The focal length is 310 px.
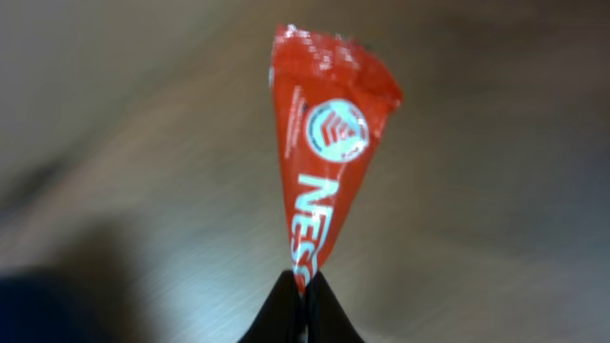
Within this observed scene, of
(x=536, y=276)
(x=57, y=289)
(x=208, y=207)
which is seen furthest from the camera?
(x=57, y=289)

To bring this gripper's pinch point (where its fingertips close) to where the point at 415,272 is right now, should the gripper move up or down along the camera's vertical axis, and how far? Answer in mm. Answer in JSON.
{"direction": "down", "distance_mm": 22}

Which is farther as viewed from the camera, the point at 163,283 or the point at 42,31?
the point at 42,31

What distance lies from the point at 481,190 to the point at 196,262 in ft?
0.581

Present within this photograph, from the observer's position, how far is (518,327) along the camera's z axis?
156 mm

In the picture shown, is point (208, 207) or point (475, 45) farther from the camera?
point (208, 207)

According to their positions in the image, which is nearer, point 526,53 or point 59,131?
point 526,53

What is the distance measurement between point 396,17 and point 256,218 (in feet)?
0.486

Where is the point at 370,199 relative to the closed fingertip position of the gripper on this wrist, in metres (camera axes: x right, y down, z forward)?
(0.040, -0.018, 0.084)

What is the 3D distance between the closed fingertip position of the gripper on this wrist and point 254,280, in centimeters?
10.7

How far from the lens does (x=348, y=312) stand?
0.581 feet

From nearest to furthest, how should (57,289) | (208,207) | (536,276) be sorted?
(536,276)
(208,207)
(57,289)

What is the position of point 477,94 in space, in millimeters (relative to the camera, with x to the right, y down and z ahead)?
(96, -42, 169)

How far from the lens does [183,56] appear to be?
0.705 feet

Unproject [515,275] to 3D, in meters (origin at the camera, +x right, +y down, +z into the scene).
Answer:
(0.110, 0.054, 0.158)

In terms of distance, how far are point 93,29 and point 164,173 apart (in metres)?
0.131

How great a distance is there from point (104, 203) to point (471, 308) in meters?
0.246

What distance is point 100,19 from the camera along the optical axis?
0.235 m

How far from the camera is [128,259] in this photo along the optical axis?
21.5cm

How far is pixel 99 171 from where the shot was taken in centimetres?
22.6

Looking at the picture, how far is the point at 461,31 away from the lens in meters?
0.173

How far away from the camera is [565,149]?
15.7 cm

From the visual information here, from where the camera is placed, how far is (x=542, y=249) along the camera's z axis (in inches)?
6.14

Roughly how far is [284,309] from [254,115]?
0.494 ft

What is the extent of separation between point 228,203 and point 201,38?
0.378 ft

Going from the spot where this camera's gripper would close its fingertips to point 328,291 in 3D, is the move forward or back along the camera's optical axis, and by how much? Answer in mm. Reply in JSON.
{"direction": "back", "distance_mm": 18}

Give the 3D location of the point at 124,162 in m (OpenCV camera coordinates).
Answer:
(-0.128, -0.006, 0.222)
